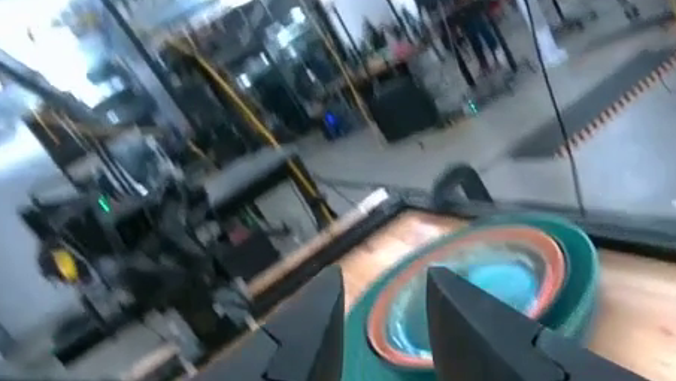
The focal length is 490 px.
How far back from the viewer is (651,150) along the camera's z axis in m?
2.221

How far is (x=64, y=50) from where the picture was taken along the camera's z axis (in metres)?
4.427

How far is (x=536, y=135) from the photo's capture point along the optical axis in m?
3.143

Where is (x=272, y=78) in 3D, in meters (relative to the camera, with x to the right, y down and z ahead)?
(-0.724, -1.236, 5.418)

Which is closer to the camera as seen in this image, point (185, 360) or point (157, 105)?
point (185, 360)

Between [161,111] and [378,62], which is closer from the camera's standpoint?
[161,111]

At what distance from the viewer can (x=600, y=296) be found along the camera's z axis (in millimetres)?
388

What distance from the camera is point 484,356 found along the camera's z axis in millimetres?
74

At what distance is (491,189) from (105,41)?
3.715 meters

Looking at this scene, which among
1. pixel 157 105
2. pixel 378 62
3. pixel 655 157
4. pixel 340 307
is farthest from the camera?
pixel 378 62

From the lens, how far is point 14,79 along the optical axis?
168.46 inches

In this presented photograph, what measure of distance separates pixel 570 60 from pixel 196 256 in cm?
443.9

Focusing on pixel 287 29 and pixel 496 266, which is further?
pixel 287 29

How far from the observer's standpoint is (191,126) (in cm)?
421.6

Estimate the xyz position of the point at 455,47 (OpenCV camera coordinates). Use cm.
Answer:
(116.7, -141.2, 480.1)

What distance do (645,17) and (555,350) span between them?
5.109 m

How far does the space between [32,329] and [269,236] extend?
8.628 feet

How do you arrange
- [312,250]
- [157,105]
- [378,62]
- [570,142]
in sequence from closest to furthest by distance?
[312,250], [570,142], [157,105], [378,62]

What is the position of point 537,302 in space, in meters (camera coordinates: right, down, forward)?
(0.153, 0.085, 0.364)

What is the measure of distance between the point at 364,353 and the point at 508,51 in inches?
194.76

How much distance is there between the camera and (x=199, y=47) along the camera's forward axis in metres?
4.994

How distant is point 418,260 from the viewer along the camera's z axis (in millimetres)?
524

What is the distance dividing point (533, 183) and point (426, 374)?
2.430m
